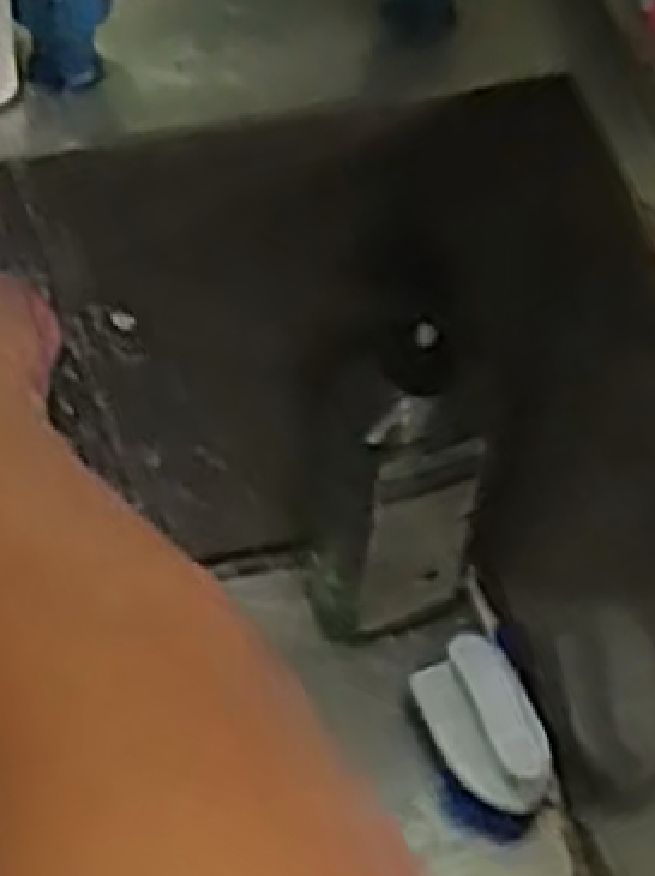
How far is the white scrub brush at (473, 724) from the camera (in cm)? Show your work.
Edges: (451, 636), (517, 838)
Physical size across the view ≈ 12.0 cm
Size in pixels = √((517 - 451)² + (838 - 636)²) = 213 px
Focal length ≈ 1680 px
Depth = focal length · physical size / size in pixels = 1680 · 12.0 / 213 = 94.6 cm
